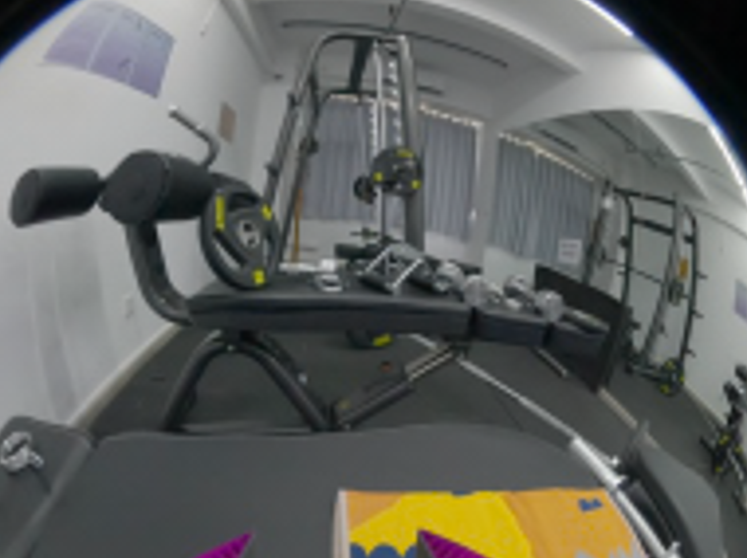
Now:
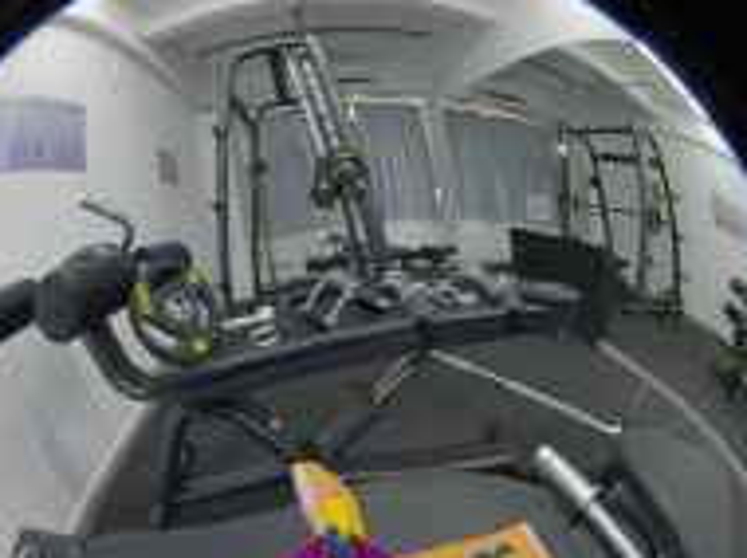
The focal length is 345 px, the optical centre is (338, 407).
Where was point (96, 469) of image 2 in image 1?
[89, 393]
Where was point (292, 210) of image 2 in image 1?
[330, 197]
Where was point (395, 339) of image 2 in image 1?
[447, 320]
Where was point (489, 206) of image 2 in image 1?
[518, 240]
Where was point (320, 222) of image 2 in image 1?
[354, 214]
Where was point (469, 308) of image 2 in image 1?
[515, 311]
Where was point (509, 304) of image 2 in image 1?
[549, 318]
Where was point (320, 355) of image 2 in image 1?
[379, 314]
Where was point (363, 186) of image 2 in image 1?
[415, 187]
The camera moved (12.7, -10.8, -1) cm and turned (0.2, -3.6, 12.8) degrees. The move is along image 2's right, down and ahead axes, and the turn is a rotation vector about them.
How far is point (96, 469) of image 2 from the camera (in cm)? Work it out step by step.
Same point in image 1: (89, 393)
Lens distortion: too large to triangulate
Depth ≈ 123.5 cm
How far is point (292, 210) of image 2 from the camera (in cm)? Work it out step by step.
Same point in image 1: (330, 197)
Lens distortion: too large to triangulate
Depth ≈ 389.6 cm
